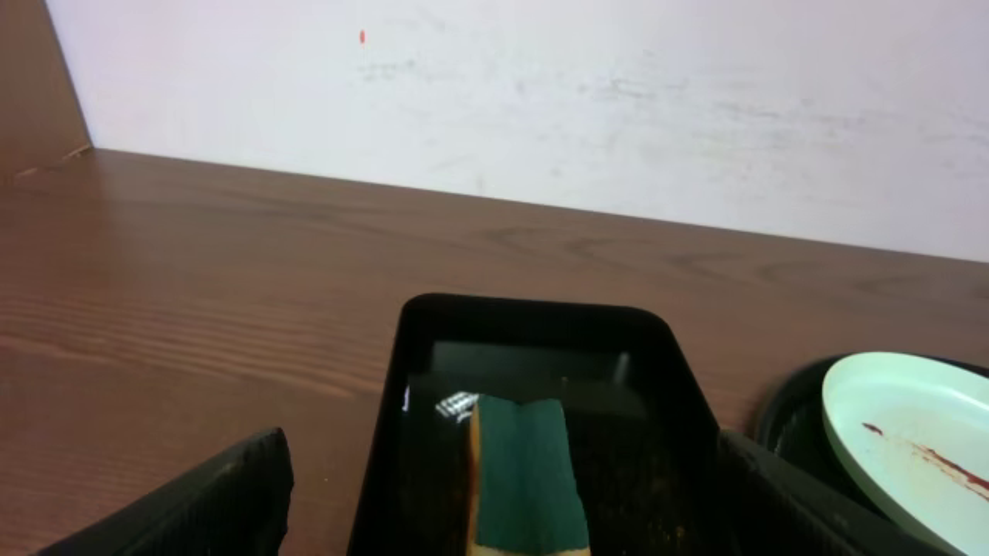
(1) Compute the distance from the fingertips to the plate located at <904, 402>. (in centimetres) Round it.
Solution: 40 cm.
